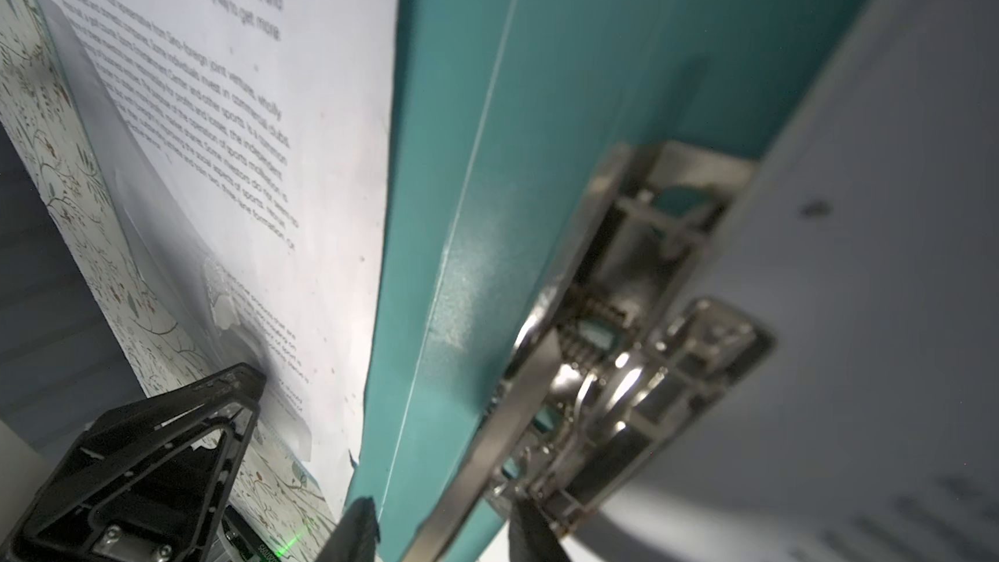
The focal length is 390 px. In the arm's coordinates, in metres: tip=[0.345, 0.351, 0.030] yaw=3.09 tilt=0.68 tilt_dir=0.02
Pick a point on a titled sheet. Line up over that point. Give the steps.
Titled sheet: pixel (230, 63)
Going straight down, the gripper lands at: (439, 520)
Offset right in the image ≈ -0.076 m
Offset up in the image ≈ 0.090 m
Image right, in the arm's axes = (cos(yaw), sin(yaw)) = (cos(3.09), sin(3.09)) = (-0.999, 0.052)
Image up, in the arm's axes = (-sin(yaw), cos(yaw)) = (-0.052, -0.999)
Move = offset right · image right + offset up · image up = -0.076 · (-0.999, 0.052) + 0.090 · (-0.052, -0.999) = (0.071, -0.094) m
Goal = tip + move = (0.345, 0.351) + (0.071, -0.094) = (0.416, 0.257) m
Length of the move = √(0.071² + (-0.094)²) = 0.118 m
Lined up already (within 0.02 m)? 0.118 ≥ 0.02, so no
